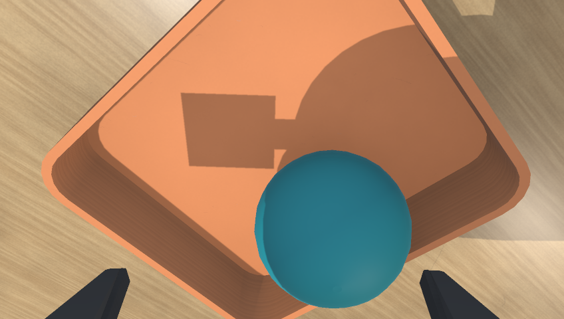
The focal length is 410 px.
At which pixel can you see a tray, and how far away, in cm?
(269, 113), 16.0 cm

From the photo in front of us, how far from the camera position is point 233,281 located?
0.197m

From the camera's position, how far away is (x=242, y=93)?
155 millimetres

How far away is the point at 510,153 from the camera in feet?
0.433

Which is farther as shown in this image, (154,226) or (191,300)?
(191,300)

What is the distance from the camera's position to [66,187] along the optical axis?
0.151 m

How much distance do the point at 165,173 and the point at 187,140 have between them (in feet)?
0.067

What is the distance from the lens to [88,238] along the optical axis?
20.4 cm

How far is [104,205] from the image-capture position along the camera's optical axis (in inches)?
6.34

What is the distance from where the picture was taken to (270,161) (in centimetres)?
17.2

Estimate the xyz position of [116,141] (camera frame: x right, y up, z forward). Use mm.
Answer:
(-68, 7, 169)

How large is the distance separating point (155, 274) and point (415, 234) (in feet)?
0.442

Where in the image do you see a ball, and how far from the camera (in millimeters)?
(333, 229), 125 millimeters

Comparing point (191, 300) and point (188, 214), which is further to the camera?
point (191, 300)

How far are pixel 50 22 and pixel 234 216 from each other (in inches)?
4.14

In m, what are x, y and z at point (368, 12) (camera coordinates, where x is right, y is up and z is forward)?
(0.029, 0.049, 0.138)

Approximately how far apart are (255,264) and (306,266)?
8.3 cm

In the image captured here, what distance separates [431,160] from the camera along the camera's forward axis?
6.64 inches
